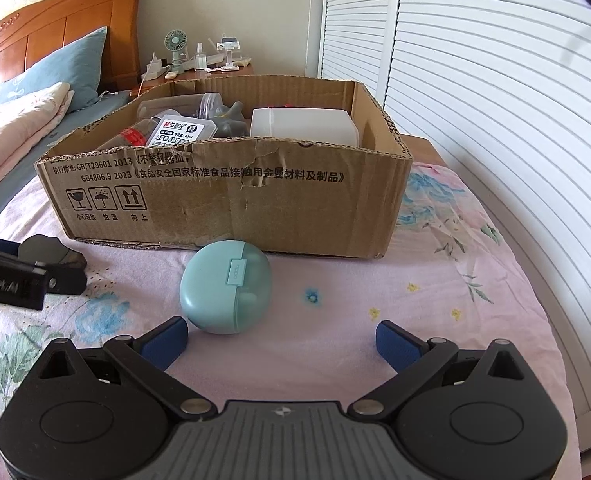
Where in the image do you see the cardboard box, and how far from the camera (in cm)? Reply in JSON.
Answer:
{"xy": [292, 205], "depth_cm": 16.0}

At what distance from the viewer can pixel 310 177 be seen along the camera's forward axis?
14.8cm

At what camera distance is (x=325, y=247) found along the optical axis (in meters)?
0.180

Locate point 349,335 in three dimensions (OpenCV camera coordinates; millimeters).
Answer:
(30, 51, 150)

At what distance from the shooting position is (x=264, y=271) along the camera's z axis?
157 millimetres

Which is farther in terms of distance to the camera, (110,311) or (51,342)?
(110,311)

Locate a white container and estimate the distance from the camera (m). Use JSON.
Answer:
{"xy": [304, 125], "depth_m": 0.211}

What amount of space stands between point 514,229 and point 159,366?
16.98 inches

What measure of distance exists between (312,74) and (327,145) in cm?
141.4

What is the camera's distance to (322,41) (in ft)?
3.777

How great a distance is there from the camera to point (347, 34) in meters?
0.870

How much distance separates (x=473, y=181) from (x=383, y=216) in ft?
1.146

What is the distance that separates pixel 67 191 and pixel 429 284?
0.258 meters

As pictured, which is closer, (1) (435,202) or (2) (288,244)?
(2) (288,244)

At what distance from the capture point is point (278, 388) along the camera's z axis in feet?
0.413

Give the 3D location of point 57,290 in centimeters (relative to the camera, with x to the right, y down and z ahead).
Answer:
(-14.2, 2.8, 13.0)

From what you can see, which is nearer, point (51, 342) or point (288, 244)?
point (51, 342)

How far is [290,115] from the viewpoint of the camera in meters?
0.224

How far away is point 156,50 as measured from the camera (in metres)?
1.048
